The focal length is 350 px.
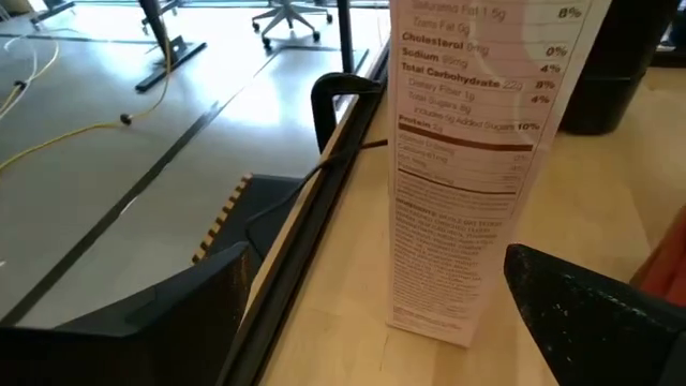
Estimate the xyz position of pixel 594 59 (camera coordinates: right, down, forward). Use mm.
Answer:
(214, -118, 296)

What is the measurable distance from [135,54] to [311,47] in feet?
4.78

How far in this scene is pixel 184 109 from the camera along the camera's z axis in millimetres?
2140

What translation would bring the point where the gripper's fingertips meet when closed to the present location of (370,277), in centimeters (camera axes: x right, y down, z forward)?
(0.8, 4.0, 14.5)

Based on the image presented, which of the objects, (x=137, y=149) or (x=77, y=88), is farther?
(x=77, y=88)

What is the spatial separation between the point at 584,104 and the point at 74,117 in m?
2.73

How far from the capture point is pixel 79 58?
111.10 inches

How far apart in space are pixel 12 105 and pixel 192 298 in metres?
3.27

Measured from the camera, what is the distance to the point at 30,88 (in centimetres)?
251.9

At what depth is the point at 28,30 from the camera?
332.7cm

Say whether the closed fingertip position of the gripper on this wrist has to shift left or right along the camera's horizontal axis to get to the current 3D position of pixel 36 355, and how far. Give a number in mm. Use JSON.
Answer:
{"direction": "left", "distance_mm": 46}

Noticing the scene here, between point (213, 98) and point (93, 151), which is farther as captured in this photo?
point (213, 98)

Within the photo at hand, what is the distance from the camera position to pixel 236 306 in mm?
93

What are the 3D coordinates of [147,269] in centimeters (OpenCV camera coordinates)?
(-76.6, 28.0, 132.8)

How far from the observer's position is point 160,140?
1.93 meters

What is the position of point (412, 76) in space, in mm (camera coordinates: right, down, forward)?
(22, -41, 118)

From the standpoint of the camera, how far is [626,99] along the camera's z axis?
32.0cm

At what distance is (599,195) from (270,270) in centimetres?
27.9

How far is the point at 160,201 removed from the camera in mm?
1586

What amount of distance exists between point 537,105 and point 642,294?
6.2 centimetres

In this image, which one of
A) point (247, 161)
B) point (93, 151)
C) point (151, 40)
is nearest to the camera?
point (247, 161)

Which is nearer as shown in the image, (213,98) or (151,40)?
(213,98)

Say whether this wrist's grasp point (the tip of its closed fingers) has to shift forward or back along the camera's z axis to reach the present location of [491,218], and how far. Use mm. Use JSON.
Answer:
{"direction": "forward", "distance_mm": 32}

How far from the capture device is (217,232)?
4.570 ft

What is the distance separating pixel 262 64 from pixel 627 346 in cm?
269.0

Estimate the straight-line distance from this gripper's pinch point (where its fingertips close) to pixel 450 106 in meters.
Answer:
0.06

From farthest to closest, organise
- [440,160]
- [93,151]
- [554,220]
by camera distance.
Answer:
[93,151] → [554,220] → [440,160]
